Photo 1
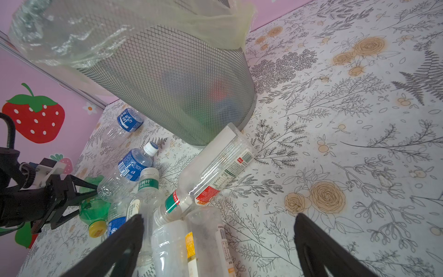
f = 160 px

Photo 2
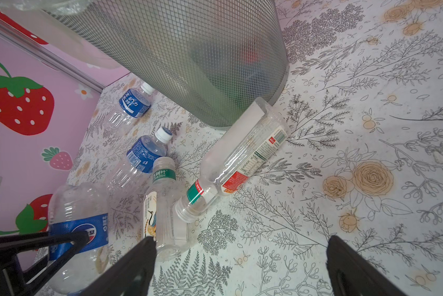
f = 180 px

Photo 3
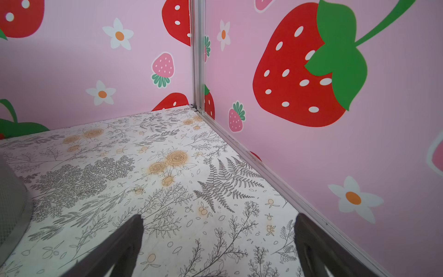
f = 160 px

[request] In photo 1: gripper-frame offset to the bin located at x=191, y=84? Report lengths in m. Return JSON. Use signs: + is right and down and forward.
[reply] {"right_m": -0.034, "down_m": -0.051, "forward_m": 0.153}
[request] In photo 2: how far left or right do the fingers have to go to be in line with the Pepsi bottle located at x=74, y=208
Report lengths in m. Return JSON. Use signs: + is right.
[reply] {"right_m": -0.227}
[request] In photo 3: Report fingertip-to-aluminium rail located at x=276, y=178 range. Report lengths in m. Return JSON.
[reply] {"value_m": 0.225}
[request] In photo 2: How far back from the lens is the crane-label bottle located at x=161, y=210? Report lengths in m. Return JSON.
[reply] {"value_m": 0.271}
